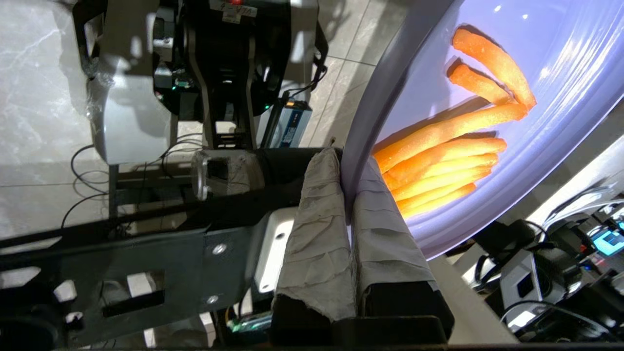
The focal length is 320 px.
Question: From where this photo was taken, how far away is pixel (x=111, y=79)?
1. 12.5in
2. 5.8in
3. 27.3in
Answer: 3.

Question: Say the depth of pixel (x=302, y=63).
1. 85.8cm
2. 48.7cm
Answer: 1.

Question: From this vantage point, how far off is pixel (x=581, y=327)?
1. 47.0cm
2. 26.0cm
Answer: 1.

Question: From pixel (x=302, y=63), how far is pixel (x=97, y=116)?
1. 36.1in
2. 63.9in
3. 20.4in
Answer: 3.

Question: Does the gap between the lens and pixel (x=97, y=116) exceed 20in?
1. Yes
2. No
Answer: 1.

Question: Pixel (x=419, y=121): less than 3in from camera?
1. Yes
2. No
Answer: 2.

